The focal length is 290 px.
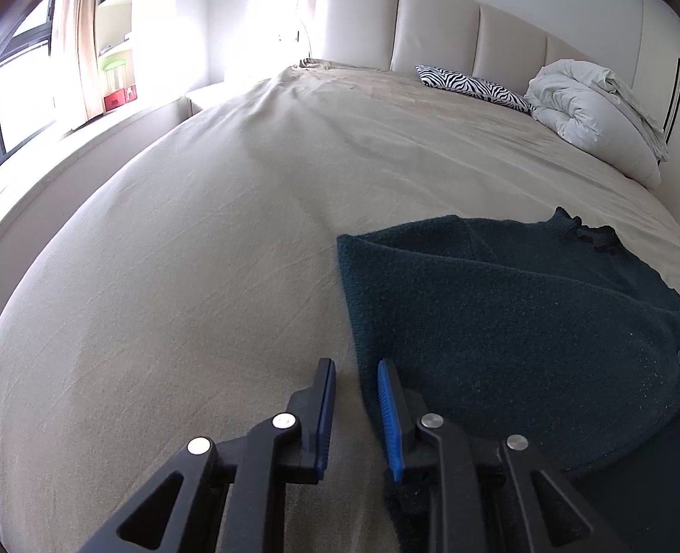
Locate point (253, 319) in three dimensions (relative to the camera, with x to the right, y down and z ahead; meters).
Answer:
(-0.041, 0.020, 0.129)

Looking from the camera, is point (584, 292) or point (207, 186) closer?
point (584, 292)

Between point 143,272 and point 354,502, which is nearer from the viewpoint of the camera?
point 354,502

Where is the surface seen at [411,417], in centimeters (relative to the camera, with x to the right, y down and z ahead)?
(2.1, 4.2, 7.6)

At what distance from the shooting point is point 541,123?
93.3cm

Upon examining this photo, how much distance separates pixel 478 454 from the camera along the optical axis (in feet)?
0.193

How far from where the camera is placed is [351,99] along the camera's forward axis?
50.5 cm

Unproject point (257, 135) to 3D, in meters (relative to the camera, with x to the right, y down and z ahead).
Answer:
(-0.100, -0.172, 0.304)

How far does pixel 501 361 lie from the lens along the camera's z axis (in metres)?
0.111

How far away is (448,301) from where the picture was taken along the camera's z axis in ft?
0.441

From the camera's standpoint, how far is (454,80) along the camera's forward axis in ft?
3.313

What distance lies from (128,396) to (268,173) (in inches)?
7.94

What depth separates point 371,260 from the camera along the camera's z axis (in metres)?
0.151

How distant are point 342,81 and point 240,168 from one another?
808 mm

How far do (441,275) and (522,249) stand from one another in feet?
0.309

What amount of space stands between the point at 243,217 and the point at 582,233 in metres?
0.318

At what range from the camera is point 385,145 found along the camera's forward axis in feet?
1.018

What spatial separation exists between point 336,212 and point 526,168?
1.146 ft

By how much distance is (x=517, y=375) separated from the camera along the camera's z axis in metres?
0.105

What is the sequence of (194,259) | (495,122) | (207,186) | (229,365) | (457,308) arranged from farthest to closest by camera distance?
(495,122)
(207,186)
(194,259)
(457,308)
(229,365)

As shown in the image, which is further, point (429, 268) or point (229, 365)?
point (429, 268)

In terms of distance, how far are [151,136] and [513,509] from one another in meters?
1.597

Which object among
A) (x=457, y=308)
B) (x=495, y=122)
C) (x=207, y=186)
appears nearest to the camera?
(x=457, y=308)
